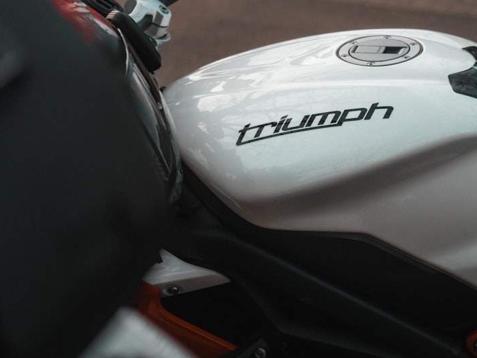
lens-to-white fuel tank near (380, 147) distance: 4.4 ft
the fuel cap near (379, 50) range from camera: 4.9 ft
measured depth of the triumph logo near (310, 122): 4.5 ft
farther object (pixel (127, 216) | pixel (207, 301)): Pixel (207, 301)
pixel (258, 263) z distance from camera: 4.6 ft
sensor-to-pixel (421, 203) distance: 4.5 ft
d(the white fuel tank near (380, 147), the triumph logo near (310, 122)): 0.3 ft
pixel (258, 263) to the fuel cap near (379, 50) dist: 1.1 ft
